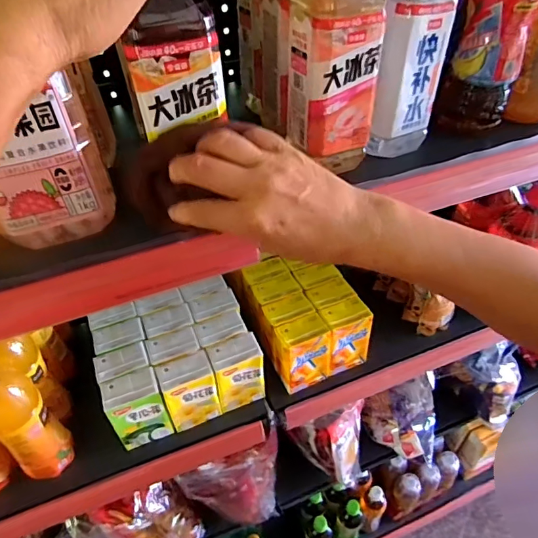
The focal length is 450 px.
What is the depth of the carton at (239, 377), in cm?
60.1
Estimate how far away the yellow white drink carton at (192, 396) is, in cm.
58.3
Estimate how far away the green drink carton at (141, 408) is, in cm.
57.1
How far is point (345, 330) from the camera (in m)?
0.621
